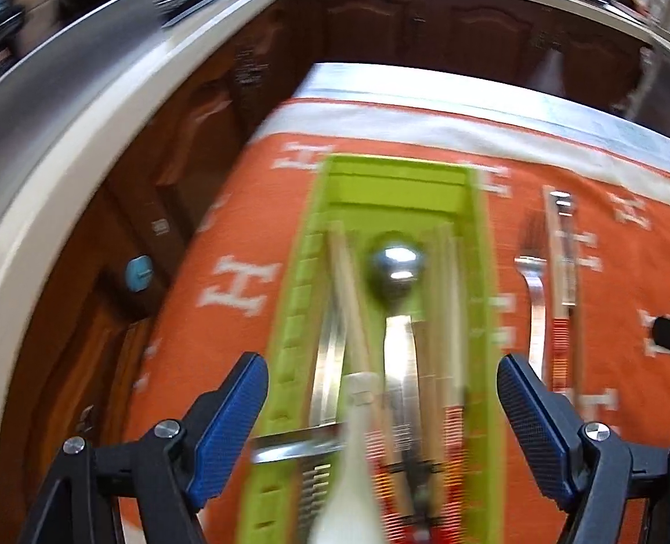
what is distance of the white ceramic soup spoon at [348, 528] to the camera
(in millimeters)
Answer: 155 millimeters
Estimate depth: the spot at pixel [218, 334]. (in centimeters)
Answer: 23.7 centimeters
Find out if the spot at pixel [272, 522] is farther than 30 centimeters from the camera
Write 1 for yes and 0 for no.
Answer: 0
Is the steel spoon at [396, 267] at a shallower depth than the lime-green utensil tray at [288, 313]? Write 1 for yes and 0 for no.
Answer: 0
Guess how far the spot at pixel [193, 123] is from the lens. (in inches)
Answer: 17.4 inches
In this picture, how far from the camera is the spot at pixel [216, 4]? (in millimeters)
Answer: 463 millimeters
